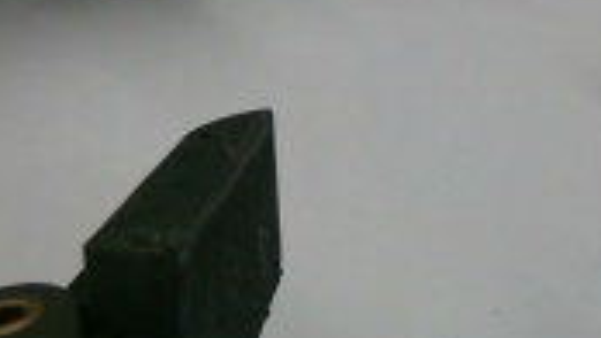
Prompt: what's the real distance the spot at (x=12, y=174) to the spot at (x=506, y=246)
Report lengths in mm. Digits only.
Response: 163

Prompt: How far is the spot at (x=564, y=136) from where the picture was taken (mm)? Digits only.
Response: 255

Prompt: Guess how far the spot at (x=157, y=105) is from the lens. Report lengths in mm. Digits only.
Response: 292

Prompt: Of the two, the spot at (x=12, y=174) and the spot at (x=506, y=246), which is closest to the camera?
Response: spot at (x=506, y=246)

Prompt: how far away is the spot at (x=381, y=125) from the spot at (x=564, y=136)
Report lengths in mm. Digits only.
Response: 66

Prompt: Estimate the true distance between the spot at (x=157, y=105) and the spot at (x=464, y=281). Report lengths in mm. Digits only.
Response: 139

Prompt: what depth is the spot at (x=409, y=250) at
Report lengths in mm. Digits only.
Response: 222

Prompt: From this vantage point, how far off is the spot at (x=464, y=281) (mm)? Digits only.
Response: 211

